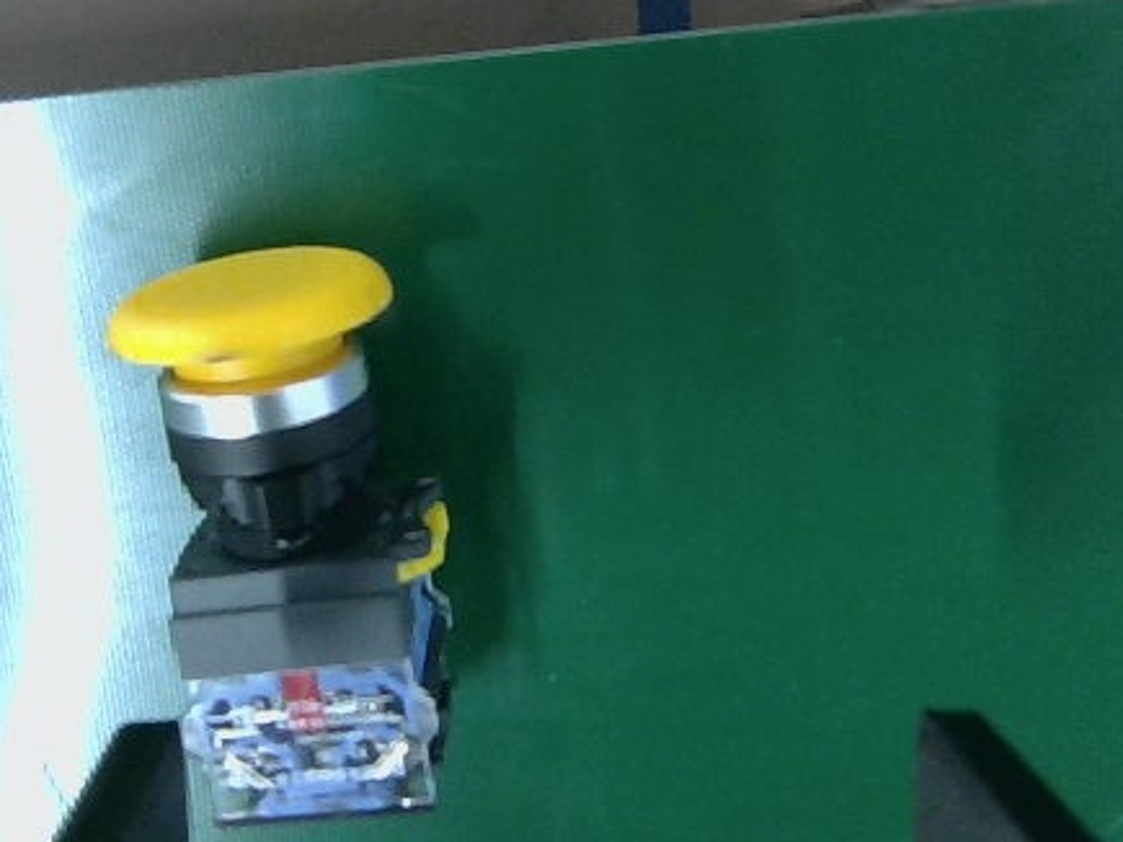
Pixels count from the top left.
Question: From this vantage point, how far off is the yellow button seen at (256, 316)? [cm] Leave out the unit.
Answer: 15.8

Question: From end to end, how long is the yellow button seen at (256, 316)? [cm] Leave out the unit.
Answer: 3.9

